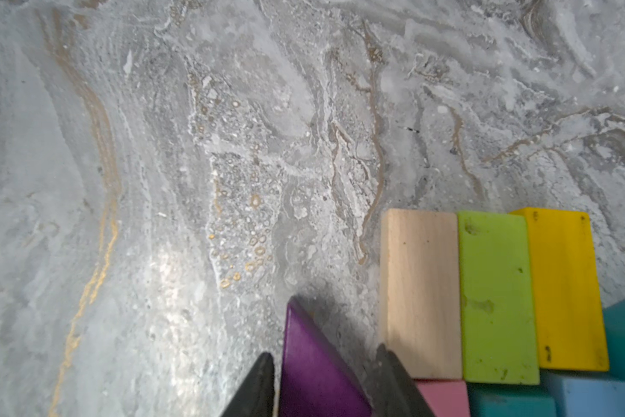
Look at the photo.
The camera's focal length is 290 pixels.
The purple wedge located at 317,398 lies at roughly 0.08 meters from the camera.
